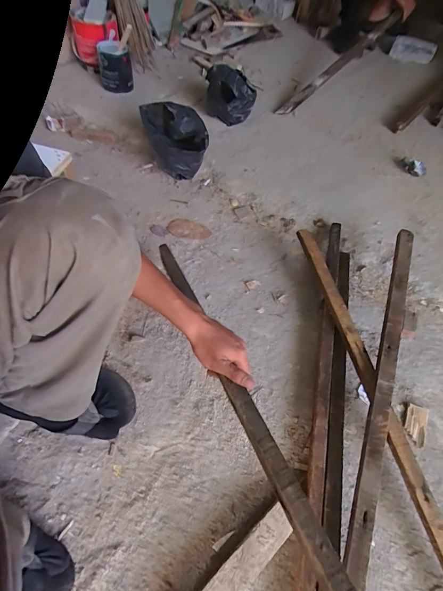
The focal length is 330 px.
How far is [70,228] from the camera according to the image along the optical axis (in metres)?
0.247

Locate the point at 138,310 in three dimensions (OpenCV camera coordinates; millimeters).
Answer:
(-188, 34, 737)

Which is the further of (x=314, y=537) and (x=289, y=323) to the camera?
(x=289, y=323)

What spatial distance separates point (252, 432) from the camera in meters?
0.417

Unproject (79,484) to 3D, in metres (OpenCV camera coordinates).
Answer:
(-0.242, 0.320, 0.552)

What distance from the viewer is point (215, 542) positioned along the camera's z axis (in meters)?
0.526

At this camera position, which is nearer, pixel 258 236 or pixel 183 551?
pixel 183 551

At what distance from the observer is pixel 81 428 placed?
563mm

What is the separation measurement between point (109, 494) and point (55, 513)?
84 mm

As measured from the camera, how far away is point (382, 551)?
53.0 cm

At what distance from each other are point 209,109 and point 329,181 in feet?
1.534

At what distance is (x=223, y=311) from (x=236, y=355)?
0.267 m

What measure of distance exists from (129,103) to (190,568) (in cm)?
131.1

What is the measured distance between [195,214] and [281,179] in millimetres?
326

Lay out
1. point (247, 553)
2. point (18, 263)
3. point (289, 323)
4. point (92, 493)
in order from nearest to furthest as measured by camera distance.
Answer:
point (18, 263), point (247, 553), point (92, 493), point (289, 323)

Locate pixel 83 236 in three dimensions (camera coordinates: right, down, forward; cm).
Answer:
(-10.7, -4.6, 25.4)

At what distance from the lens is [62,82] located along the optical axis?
1166 millimetres

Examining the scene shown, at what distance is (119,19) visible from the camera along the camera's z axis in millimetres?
1163

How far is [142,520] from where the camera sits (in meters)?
0.531

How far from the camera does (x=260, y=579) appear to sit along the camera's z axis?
0.502 m

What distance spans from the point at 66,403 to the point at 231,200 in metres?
0.691

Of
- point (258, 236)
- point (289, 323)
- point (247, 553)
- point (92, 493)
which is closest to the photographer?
point (247, 553)

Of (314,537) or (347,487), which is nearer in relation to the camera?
(314,537)
